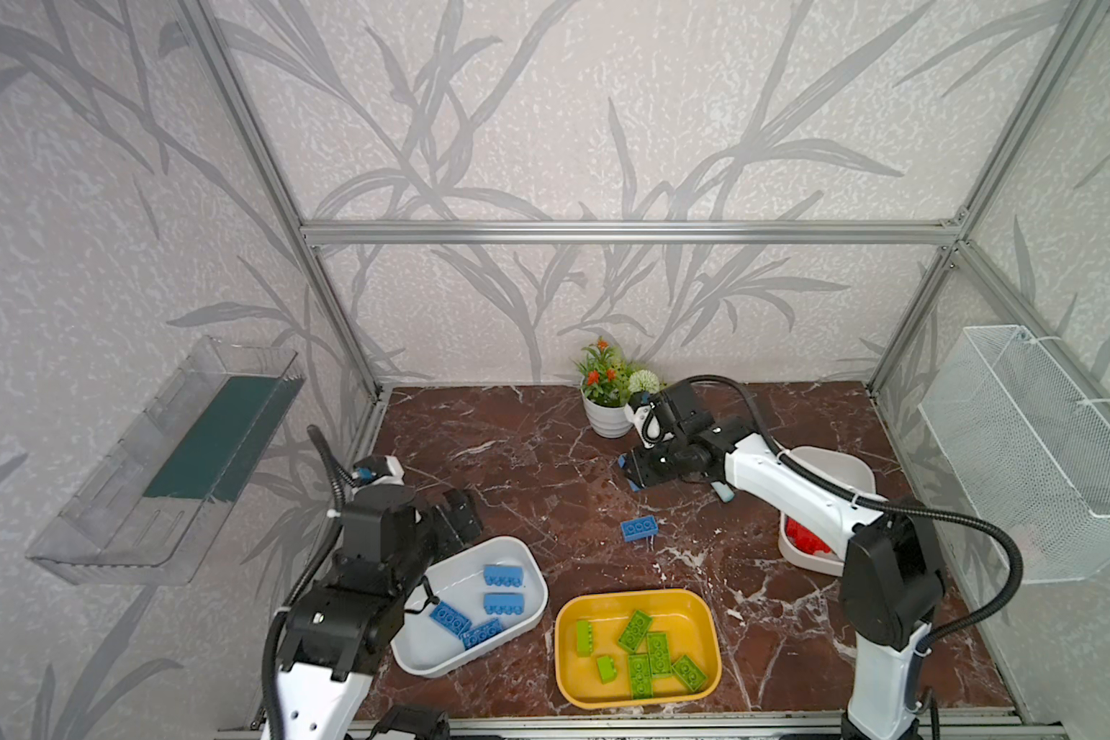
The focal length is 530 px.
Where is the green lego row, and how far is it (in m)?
(607, 671), 0.806 m
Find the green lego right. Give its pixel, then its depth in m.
(633, 635), 0.845 m
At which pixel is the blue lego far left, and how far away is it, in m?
(470, 633), 0.857 m
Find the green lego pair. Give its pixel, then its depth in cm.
(656, 661), 82.1 cm
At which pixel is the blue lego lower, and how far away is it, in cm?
(497, 601), 91.6 cm
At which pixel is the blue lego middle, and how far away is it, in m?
(496, 574), 0.907 m
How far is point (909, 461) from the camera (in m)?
1.153
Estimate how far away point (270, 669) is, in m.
0.440
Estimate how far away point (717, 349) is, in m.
1.206
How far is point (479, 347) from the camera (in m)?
1.190
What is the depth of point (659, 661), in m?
0.825
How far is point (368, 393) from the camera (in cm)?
124.5
